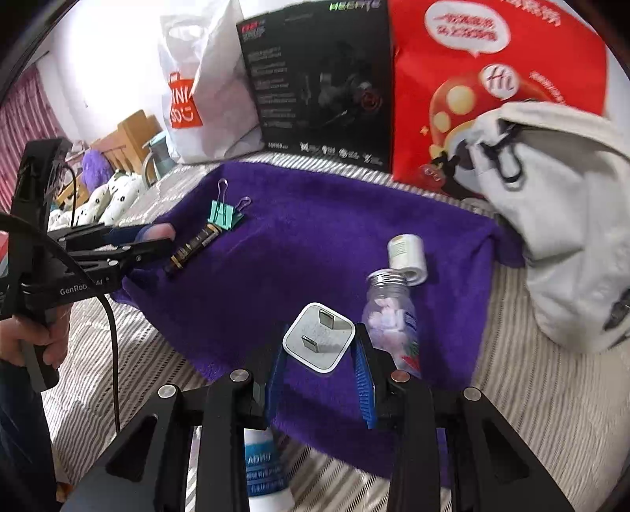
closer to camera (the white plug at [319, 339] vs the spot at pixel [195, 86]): the white plug at [319, 339]
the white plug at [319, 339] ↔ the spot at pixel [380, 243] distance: 13.6 centimeters
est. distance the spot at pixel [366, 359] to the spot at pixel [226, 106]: 37.6 centimeters
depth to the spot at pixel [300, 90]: 25.0 centimeters
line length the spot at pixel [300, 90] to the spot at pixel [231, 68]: 11.4 centimeters
